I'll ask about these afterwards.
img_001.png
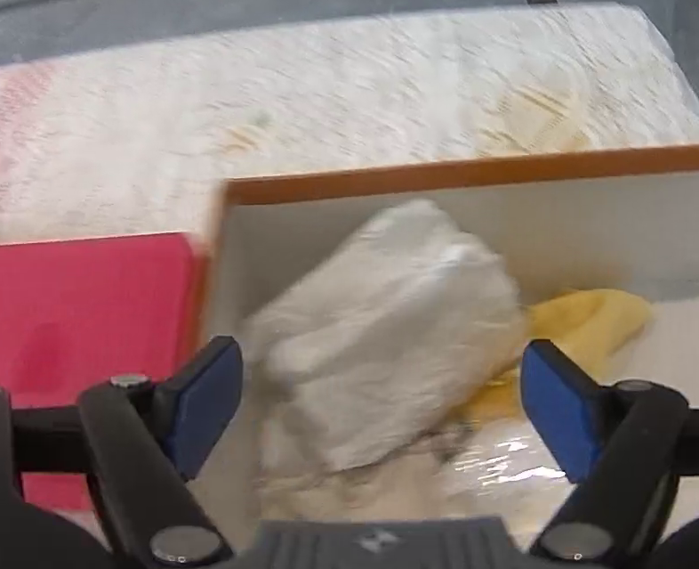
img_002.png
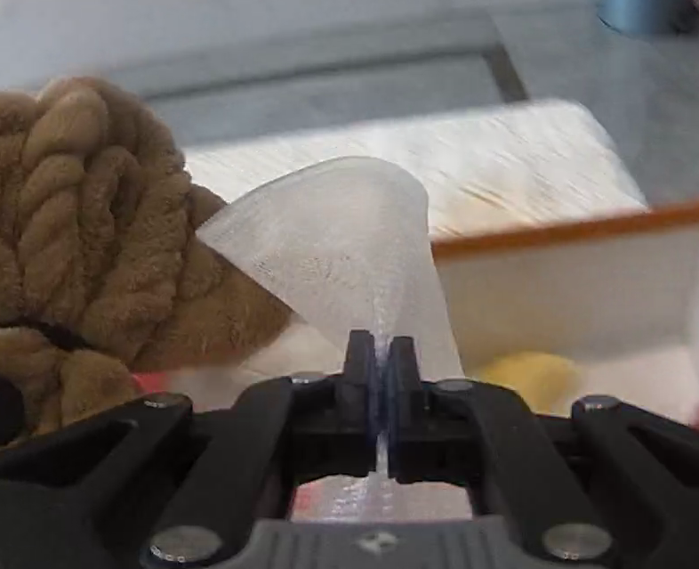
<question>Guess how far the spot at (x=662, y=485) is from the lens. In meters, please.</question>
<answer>0.065 m</answer>
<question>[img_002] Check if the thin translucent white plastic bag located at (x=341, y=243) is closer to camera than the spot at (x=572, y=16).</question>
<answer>Yes</answer>
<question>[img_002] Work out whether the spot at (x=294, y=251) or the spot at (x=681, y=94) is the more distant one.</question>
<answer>The spot at (x=681, y=94)</answer>
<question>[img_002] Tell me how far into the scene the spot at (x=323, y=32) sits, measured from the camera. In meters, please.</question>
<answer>1.725 m</answer>
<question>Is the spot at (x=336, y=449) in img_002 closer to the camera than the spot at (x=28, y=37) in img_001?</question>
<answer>Yes</answer>
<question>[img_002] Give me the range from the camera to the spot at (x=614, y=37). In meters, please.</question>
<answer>1.488 m</answer>
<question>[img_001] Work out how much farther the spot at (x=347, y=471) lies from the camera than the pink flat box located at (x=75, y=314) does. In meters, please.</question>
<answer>0.049 m</answer>
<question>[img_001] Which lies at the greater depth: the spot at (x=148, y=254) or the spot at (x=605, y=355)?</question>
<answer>The spot at (x=605, y=355)</answer>
